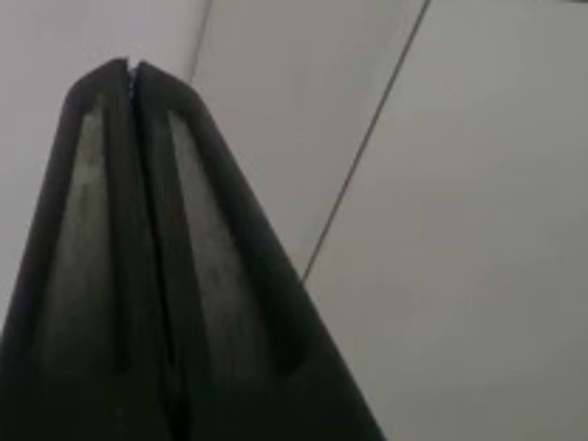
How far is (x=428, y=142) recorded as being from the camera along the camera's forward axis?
1.251ft

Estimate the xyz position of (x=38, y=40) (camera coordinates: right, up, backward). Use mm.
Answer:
(-180, 127, -636)

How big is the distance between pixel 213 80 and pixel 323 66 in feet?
0.69

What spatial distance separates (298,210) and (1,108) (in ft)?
1.08

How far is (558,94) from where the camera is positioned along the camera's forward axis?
0.38 metres

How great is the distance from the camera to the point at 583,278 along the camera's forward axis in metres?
0.48

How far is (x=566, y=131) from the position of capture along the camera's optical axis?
393 millimetres

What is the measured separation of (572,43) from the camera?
361 mm

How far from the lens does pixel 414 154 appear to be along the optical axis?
38.4 cm

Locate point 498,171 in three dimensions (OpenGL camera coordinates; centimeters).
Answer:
(7.8, 2.1, -40.3)

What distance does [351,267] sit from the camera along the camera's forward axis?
431mm

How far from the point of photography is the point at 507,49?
0.36m

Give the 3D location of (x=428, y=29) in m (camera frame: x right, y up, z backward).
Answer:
(0.045, 0.067, -0.341)

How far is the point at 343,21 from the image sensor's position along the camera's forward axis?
0.40 metres
